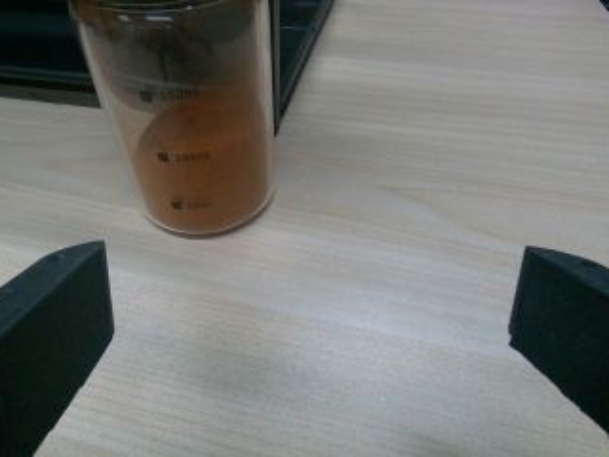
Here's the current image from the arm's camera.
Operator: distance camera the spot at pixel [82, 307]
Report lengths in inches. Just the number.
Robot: 3.0
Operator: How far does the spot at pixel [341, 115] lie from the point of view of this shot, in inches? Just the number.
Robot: 11.7
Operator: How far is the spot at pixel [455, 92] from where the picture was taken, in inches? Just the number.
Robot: 12.6
